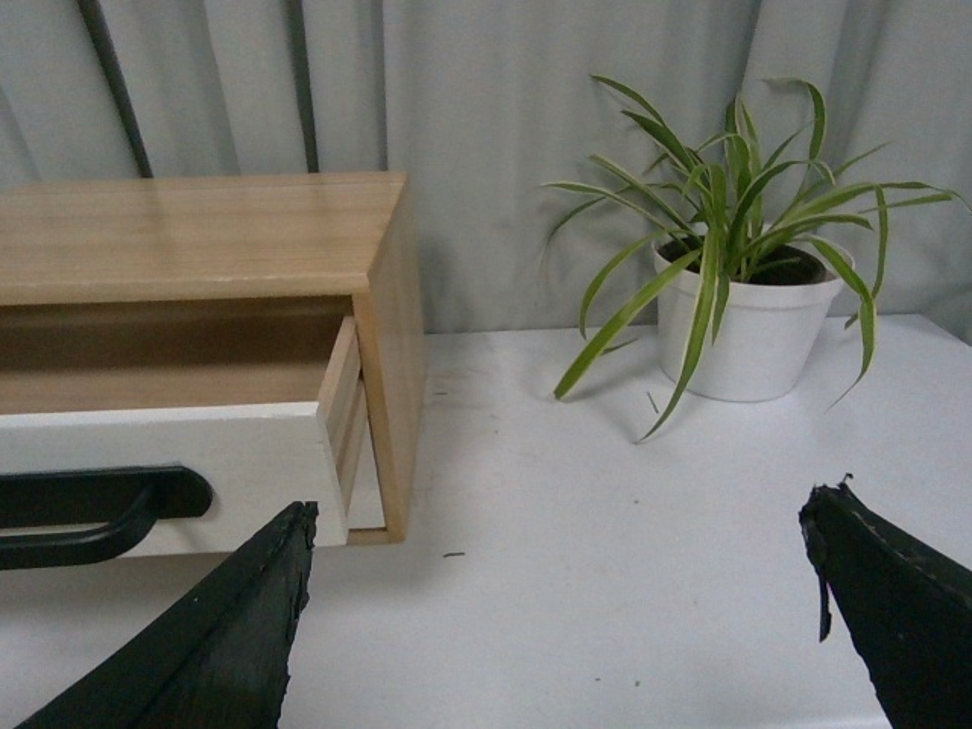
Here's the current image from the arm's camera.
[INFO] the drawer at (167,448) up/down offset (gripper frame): down: 84 millimetres
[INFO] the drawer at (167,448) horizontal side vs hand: left
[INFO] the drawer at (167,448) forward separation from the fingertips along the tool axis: 125 millimetres
